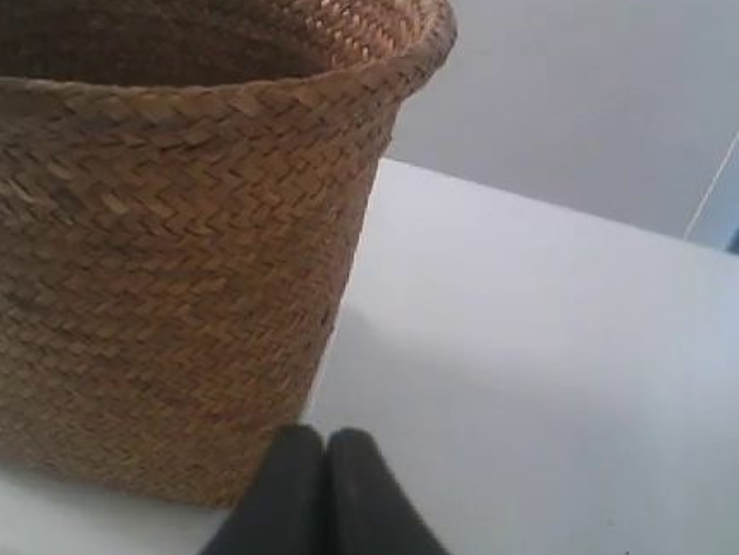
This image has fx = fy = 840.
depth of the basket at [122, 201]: 11.1 in
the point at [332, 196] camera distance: 12.9 in
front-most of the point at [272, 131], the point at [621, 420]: the point at [272, 131]
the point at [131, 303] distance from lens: 12.5 in
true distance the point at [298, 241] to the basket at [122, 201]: 2.9 in
